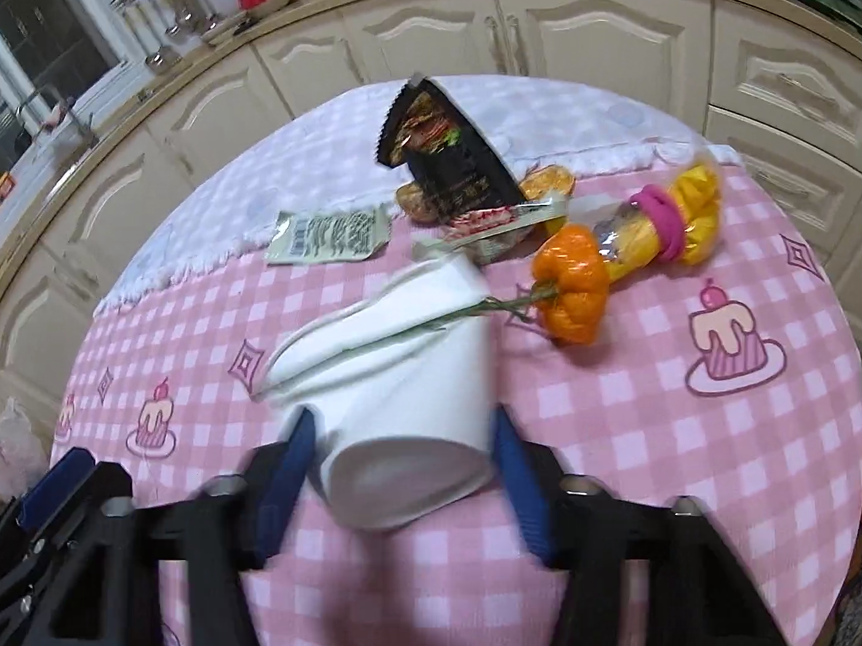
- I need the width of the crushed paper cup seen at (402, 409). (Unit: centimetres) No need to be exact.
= 6
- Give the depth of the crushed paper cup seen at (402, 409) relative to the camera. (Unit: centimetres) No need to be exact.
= 10
